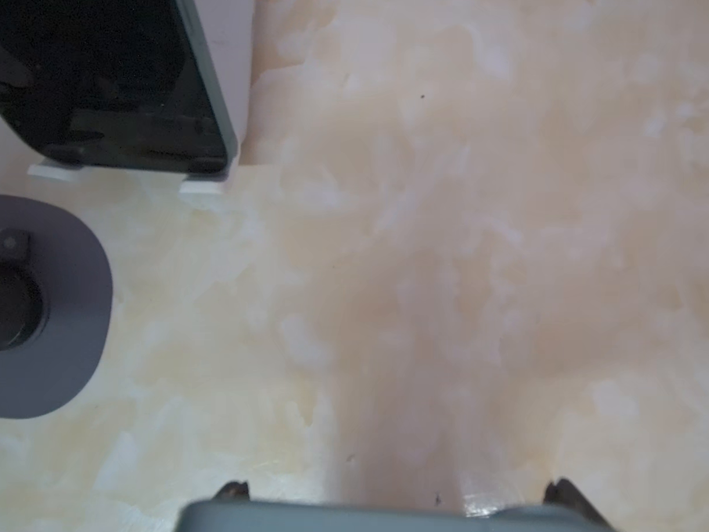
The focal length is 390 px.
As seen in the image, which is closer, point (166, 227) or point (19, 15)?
point (19, 15)

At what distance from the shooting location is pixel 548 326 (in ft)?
0.507

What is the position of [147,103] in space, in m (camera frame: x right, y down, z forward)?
(-0.061, -0.046, 0.127)

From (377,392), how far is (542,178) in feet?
0.354

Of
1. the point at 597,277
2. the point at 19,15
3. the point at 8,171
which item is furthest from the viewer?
the point at 8,171

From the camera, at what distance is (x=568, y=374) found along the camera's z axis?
6.02 inches

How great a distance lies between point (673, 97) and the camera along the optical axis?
155 mm

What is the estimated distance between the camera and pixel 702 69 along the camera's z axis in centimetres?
15.4

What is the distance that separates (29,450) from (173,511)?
0.206ft

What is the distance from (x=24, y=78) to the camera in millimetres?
126

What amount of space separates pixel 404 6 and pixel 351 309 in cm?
12.0

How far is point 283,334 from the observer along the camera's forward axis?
6.39 inches

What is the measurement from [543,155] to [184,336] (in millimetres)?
164

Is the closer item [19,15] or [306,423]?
[19,15]

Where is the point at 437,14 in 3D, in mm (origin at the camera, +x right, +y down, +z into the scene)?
(35, -98, 164)

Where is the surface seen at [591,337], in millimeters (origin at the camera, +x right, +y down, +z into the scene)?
(99, 28, 153)

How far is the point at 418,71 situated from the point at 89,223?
0.482ft

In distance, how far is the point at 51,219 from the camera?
173mm

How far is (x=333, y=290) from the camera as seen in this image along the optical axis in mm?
162

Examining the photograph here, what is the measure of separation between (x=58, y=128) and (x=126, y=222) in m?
0.041

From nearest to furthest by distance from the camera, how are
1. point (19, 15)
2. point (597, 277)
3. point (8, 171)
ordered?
point (19, 15) → point (597, 277) → point (8, 171)

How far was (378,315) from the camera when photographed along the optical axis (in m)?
0.160

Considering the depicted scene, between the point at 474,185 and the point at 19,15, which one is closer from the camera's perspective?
the point at 19,15
